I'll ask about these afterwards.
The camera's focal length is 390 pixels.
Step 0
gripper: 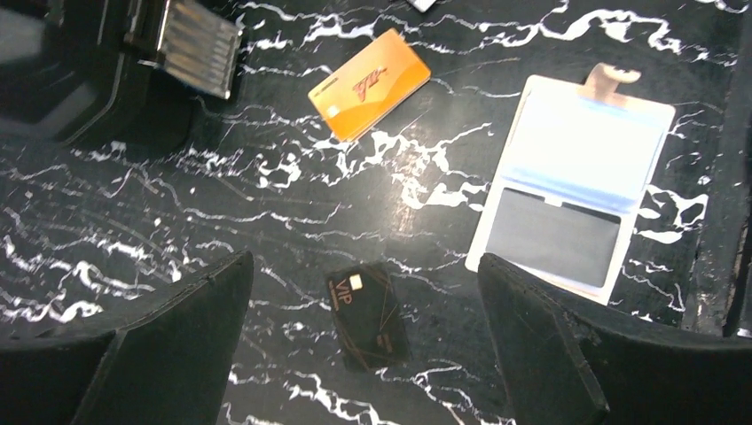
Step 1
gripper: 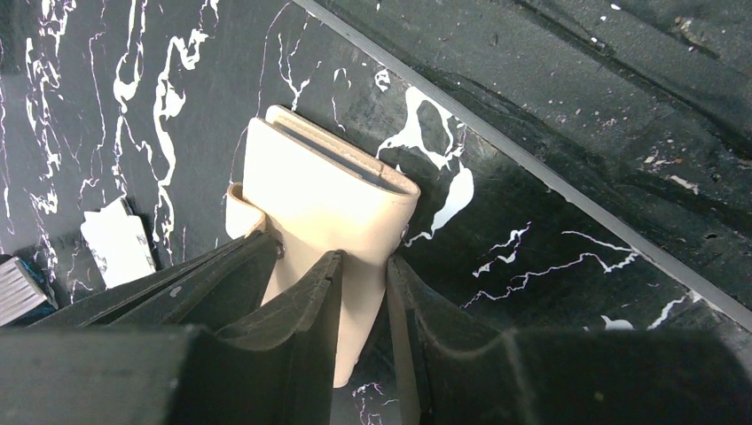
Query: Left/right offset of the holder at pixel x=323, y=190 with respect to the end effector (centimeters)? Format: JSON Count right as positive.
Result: {"right_cm": -1.4}
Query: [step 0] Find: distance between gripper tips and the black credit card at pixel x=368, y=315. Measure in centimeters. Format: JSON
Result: {"answer_cm": 18.2}
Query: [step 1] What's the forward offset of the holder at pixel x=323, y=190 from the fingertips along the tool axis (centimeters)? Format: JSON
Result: {"answer_cm": 1.6}
